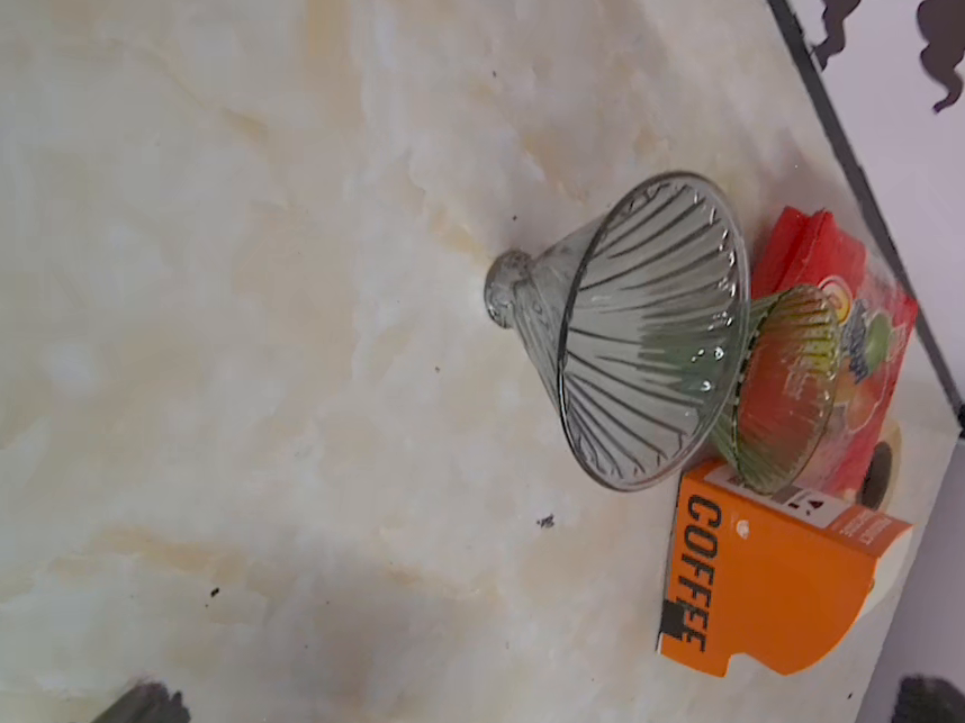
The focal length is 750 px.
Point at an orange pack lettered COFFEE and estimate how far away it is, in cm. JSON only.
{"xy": [770, 562], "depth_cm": 41.1}
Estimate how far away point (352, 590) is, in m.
0.30
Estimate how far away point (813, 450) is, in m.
0.46
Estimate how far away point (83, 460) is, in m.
0.23
